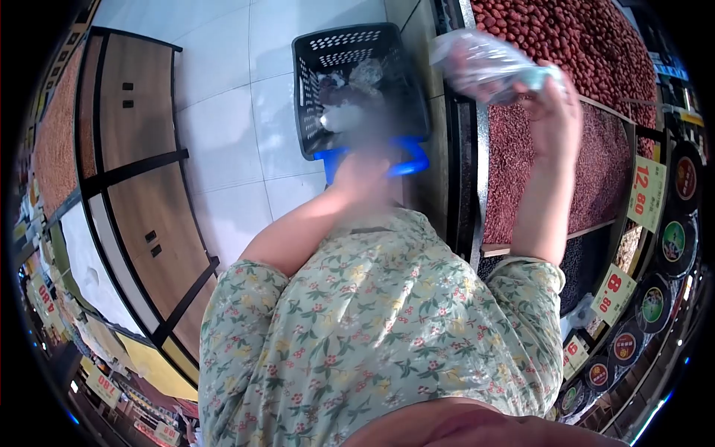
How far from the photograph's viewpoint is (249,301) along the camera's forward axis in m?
0.216

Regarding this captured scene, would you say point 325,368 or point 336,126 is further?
point 336,126

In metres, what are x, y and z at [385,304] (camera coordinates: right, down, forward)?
(0.020, 0.088, 0.221)

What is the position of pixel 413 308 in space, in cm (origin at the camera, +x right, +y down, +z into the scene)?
(4.7, 9.0, 21.2)

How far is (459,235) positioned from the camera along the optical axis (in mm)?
577

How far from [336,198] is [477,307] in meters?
0.287

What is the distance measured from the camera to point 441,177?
65.6 centimetres

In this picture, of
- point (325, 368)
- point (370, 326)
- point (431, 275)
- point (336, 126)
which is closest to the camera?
point (325, 368)

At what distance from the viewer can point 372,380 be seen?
0.483 feet

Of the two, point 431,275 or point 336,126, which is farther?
point 336,126

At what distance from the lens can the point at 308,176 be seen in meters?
1.291

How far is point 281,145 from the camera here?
1228 millimetres

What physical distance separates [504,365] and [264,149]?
141.5cm

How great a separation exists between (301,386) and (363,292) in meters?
0.117

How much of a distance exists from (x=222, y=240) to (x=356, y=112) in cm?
127.6

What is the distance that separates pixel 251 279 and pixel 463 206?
513 millimetres

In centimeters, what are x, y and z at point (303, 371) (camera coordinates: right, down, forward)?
(-4.9, 12.2, 14.7)

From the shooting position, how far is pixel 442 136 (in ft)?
1.943

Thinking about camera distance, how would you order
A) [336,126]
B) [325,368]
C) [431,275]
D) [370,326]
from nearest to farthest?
[325,368], [370,326], [431,275], [336,126]

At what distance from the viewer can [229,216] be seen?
1.363m

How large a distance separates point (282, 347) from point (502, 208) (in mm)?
505

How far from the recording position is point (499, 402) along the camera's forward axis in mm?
120
